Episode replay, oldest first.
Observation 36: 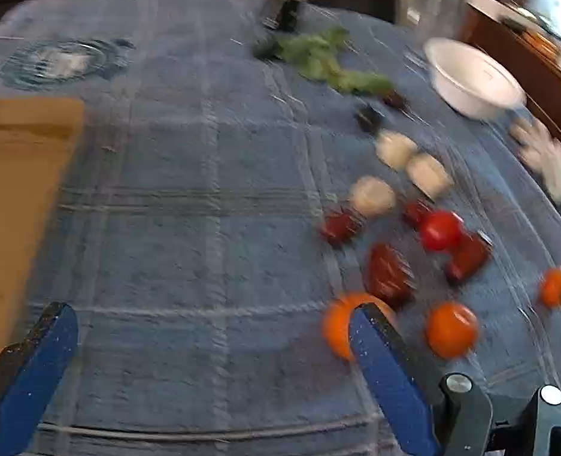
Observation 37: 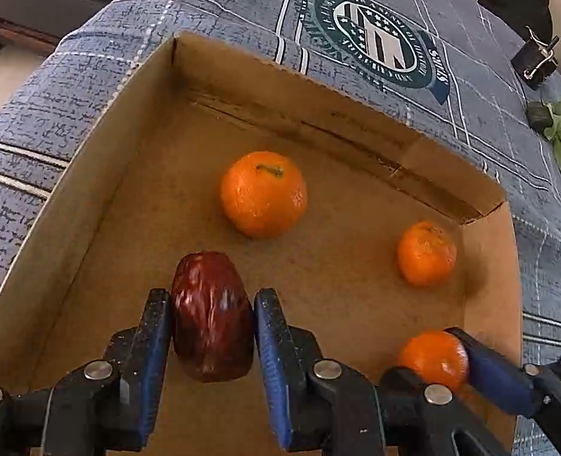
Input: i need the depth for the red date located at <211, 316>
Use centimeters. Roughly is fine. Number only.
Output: 11
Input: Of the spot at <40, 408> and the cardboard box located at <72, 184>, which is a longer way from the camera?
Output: cardboard box located at <72, 184>
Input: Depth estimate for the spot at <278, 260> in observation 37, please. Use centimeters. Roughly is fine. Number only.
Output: 15
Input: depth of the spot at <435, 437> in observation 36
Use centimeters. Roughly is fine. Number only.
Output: 6
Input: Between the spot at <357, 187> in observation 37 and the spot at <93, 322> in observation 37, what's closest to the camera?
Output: spot at <93, 322> in observation 37
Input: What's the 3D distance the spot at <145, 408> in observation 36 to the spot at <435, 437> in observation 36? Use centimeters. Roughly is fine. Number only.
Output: 13
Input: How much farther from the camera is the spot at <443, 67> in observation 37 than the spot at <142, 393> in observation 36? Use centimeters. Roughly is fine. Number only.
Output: 15
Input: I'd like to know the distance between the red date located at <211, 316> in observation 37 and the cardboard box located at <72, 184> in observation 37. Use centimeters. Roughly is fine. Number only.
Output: 6
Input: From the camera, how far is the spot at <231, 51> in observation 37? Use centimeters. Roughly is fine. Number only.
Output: 15
